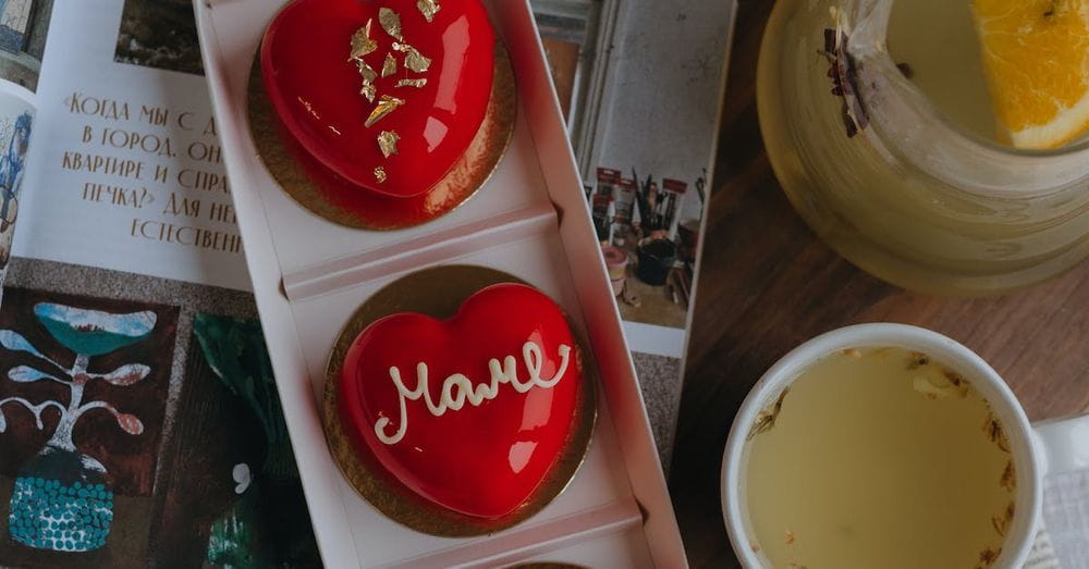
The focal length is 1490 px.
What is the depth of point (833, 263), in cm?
49.6
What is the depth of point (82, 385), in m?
0.495
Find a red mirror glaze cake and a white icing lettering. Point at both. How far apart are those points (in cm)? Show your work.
Red mirror glaze cake: at (466, 401), depth ~ 44.0 cm
White icing lettering: at (466, 390), depth ~ 43.8 cm
Offset in the image plane ~ 0.4 cm
Depth offset = 44.0 - 43.8 = 0.2 cm
Total distance = sqrt(offset in the image plane**2 + depth offset**2) = sqrt(0.4**2 + 0.2**2) = 0.4 cm
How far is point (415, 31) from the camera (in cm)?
44.3
